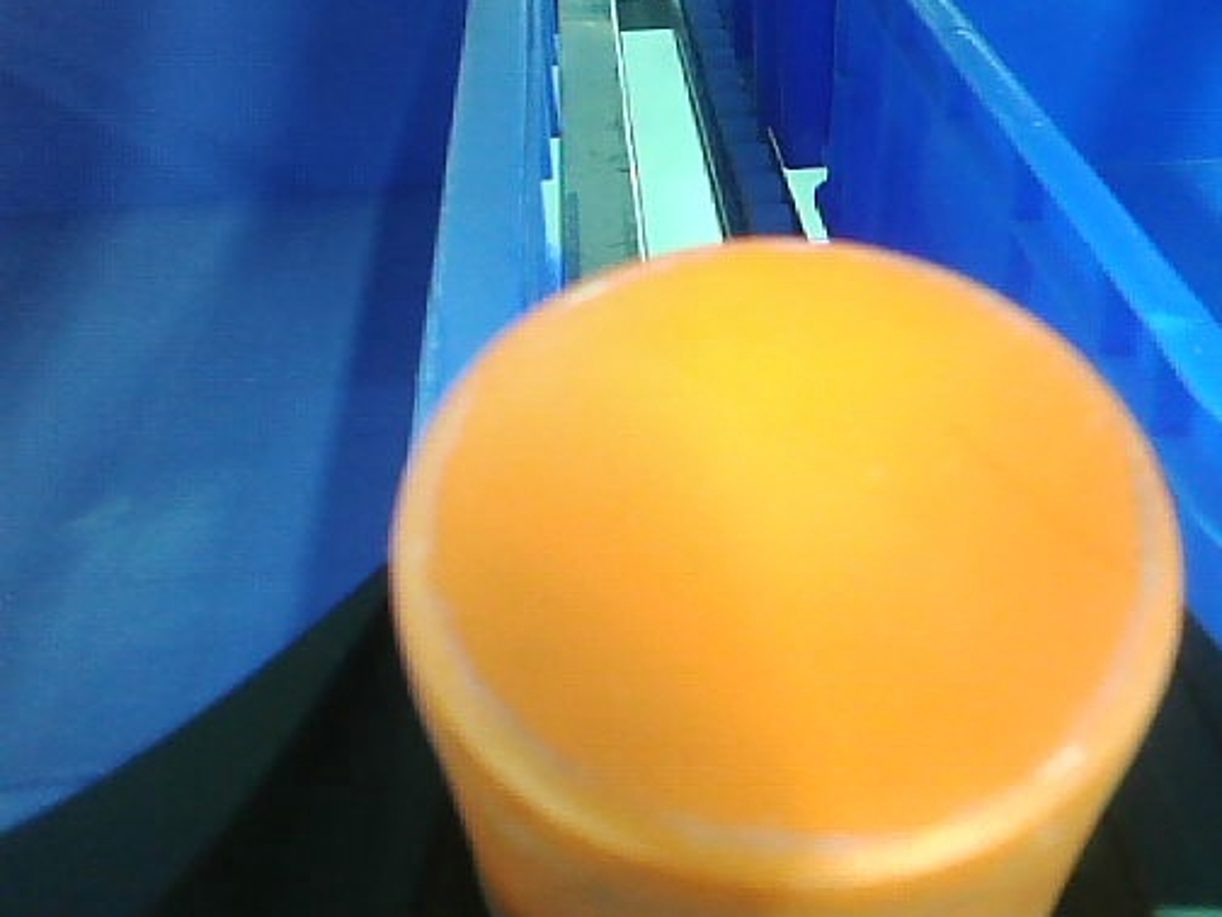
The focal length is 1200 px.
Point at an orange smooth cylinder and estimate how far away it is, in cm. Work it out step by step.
Location: (791, 510)
Edge pixels: (391, 579), (1181, 579)
Size in the image = 1181 − 391 = 790 px
True size ≈ 4.9 cm
Depth = focal length × true size / size in the image = 1200 × 4.9 / 790 = 7.4 cm
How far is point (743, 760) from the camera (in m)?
0.06
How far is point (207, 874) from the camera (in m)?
0.07
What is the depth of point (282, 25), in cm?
52.9
